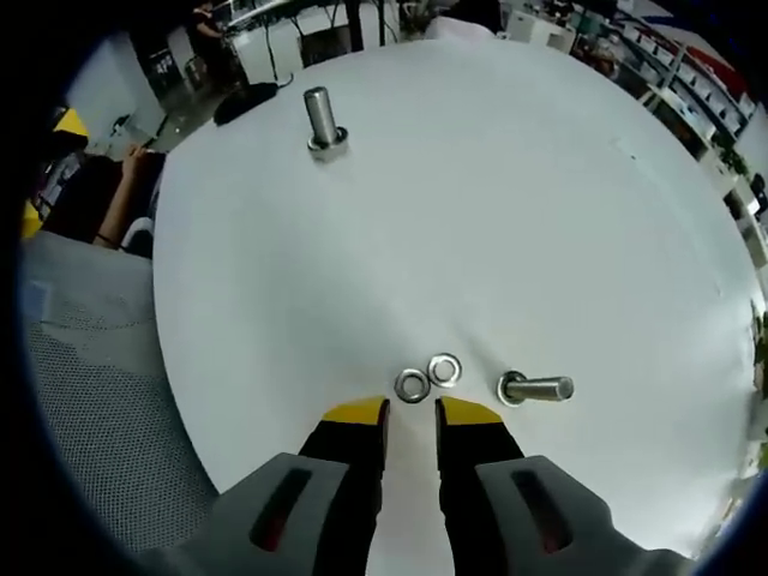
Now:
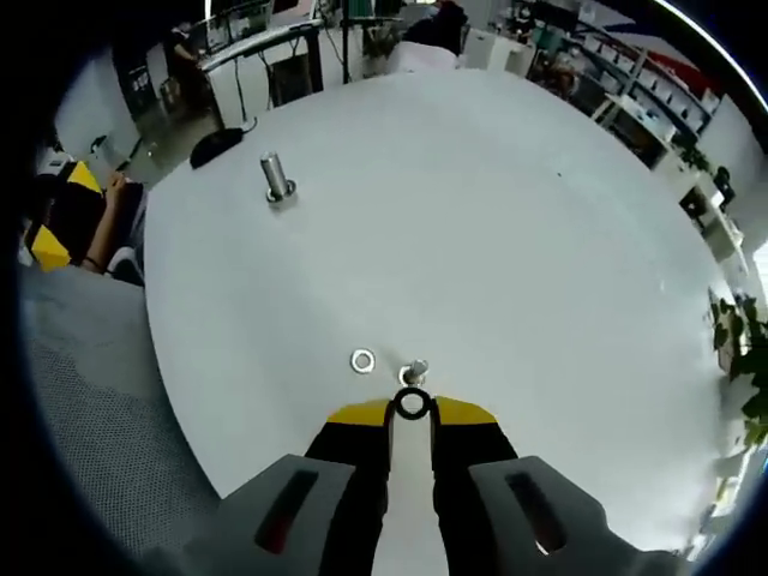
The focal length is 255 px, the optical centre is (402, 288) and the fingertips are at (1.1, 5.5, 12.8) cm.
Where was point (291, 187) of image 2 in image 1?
[340, 135]
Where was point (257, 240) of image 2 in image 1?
[293, 197]
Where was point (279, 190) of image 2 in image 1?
[325, 136]
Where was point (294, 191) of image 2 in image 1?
[344, 139]
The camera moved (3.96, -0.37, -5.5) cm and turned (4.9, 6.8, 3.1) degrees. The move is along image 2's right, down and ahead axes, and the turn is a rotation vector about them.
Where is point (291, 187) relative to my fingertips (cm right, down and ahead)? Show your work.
In image 1: (340, 135)
Lens distortion: too large to triangulate
Estimated depth ≈ 24.8 cm
Right of the camera ≈ -12.4 cm
Down from the camera ≈ -11.2 cm
Offset = (right, down, depth) − fingertips = (-12.4, -11.2, 24.8) − (1.1, 5.5, 12.8) = (-13.5, -16.7, 12.0) cm
Between the fingers? no
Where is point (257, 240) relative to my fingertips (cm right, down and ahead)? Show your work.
In image 1: (293, 197)
Lens distortion: too large to triangulate
Estimated depth ≈ 23.4 cm
Right of the camera ≈ -15.3 cm
Down from the camera ≈ -5.0 cm
Offset = (right, down, depth) − fingertips = (-15.3, -5.0, 23.4) − (1.1, 5.5, 12.8) = (-16.4, -10.5, 10.6) cm
Between the fingers? no
